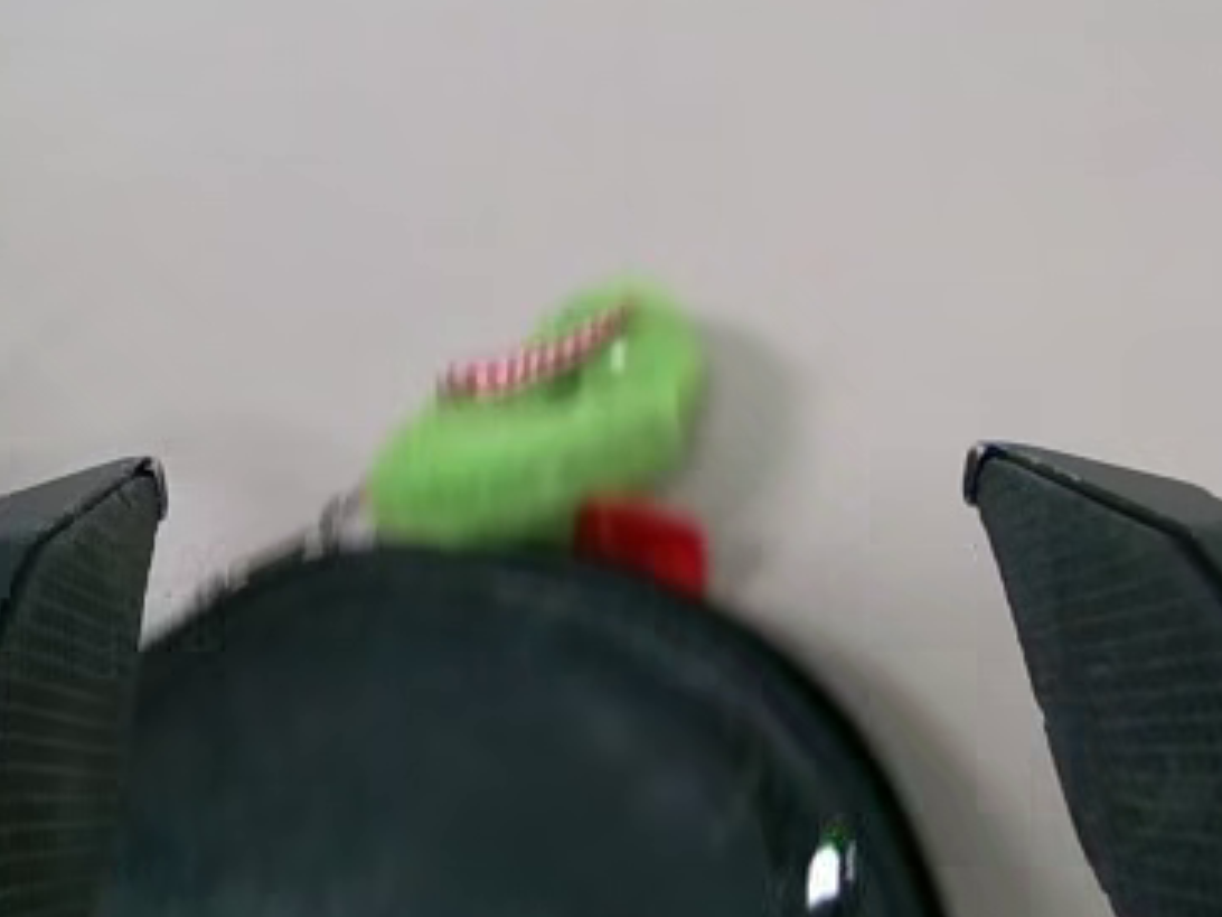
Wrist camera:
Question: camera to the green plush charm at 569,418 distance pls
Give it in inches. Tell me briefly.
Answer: The green plush charm at 569,418 is at a depth of 9.7in.

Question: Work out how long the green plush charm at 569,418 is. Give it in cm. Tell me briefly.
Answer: Along its longest axis, the green plush charm at 569,418 measures 7.1cm.

